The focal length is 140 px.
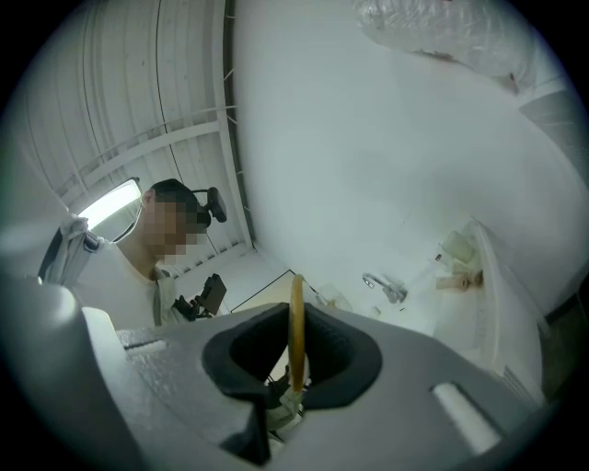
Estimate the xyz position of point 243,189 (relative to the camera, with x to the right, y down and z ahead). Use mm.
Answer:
(-713, -605, 1760)

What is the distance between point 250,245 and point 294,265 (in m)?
1.14

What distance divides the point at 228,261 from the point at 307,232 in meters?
1.81

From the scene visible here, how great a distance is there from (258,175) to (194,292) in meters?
2.14

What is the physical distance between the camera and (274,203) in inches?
51.43

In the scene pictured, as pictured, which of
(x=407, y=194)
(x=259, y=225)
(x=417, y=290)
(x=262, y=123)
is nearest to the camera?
(x=407, y=194)

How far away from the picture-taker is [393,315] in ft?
2.14

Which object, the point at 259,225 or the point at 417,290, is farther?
the point at 259,225

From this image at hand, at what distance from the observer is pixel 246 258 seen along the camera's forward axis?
7.702 ft

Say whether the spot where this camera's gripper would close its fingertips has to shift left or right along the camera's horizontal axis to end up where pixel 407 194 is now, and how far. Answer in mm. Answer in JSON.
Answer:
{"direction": "right", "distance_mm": 448}

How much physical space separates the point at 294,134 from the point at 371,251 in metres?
0.83

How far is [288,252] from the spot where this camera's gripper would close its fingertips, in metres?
1.48

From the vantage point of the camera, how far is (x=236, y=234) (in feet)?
7.34

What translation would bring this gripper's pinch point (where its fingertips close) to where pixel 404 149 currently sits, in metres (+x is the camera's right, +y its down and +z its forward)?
(0.404, -0.363, 0.278)

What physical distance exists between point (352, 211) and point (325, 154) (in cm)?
33.4

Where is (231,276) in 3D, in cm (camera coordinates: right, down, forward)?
(-104.9, 69.3, 207.7)

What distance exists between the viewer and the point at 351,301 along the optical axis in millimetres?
1065

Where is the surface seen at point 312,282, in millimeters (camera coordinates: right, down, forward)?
(177, 538, 1462)

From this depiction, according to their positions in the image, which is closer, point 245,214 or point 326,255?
point 326,255

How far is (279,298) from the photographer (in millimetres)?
1494

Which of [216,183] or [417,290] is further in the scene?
[216,183]

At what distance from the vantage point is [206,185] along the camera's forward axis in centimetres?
145.5

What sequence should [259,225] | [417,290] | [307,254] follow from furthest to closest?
[259,225] > [307,254] > [417,290]

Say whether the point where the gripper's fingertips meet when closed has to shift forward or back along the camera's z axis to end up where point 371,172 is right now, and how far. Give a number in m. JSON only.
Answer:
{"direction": "forward", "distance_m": 0.425}

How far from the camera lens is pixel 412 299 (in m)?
0.53

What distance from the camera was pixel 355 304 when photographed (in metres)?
1.04

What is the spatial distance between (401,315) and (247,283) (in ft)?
6.31
